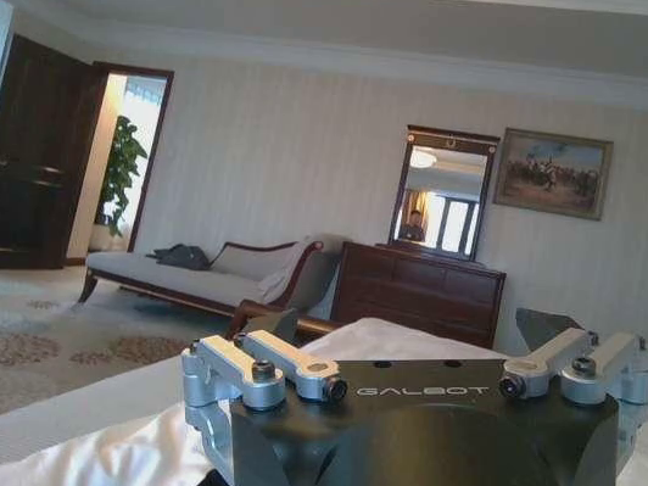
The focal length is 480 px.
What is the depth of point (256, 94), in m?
4.118
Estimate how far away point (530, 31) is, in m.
3.069
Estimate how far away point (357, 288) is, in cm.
332.5
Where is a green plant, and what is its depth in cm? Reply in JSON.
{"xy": [127, 150], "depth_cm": 515.4}
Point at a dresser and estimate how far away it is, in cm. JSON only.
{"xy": [448, 299], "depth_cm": 317.9}
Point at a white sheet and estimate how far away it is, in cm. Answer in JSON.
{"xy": [151, 454], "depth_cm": 63.0}
